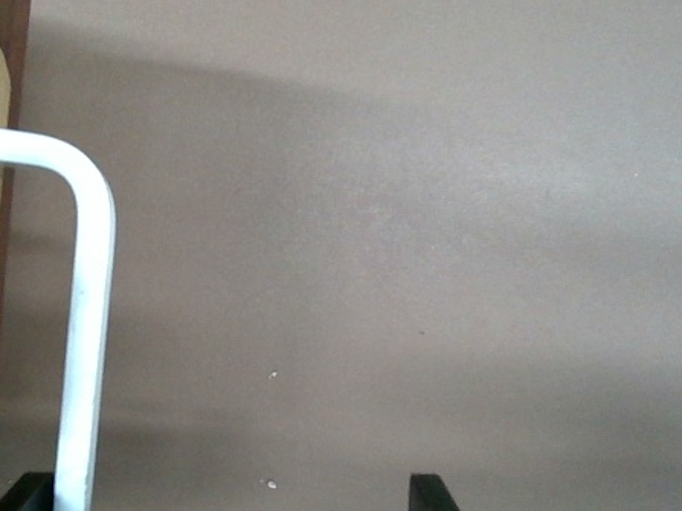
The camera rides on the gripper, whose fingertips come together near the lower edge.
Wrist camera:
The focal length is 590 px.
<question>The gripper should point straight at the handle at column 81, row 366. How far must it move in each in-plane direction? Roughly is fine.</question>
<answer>Left: 32 millimetres / up: 46 millimetres</answer>
